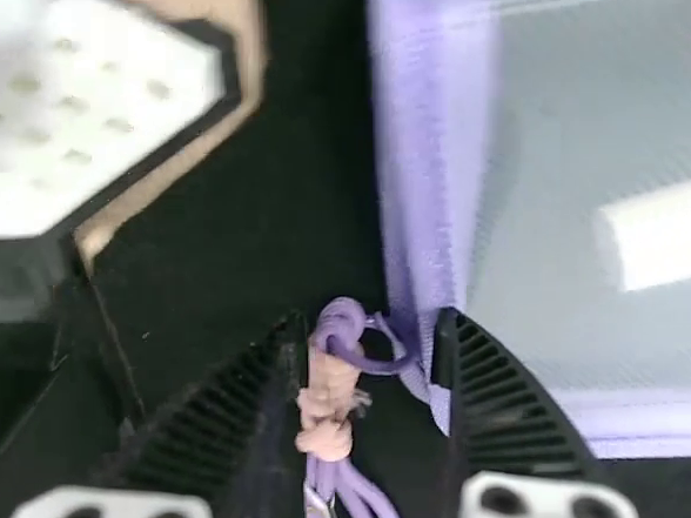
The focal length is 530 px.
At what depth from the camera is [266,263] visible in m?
0.14

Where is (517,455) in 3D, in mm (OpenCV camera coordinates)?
(27, 30, 83)

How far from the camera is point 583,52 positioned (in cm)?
11.0

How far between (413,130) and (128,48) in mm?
60

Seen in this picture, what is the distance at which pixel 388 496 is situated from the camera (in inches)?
7.23

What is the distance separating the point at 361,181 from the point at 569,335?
7.2 cm

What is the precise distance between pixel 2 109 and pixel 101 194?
0.089 ft

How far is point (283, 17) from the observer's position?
11.1 cm

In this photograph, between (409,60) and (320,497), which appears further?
(320,497)

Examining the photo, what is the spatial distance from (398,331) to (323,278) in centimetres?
2.6

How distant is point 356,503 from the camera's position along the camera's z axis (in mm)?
180

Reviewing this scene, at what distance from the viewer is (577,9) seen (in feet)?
0.35

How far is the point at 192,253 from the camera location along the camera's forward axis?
140mm

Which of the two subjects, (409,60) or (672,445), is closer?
(409,60)

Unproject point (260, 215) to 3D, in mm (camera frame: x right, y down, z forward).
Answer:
(-22, -11, 135)

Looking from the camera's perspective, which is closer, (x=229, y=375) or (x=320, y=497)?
(x=229, y=375)

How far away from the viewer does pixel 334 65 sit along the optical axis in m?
0.12

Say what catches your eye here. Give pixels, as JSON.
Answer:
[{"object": "knotted purple zipper pull cord", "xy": [331, 383]}]
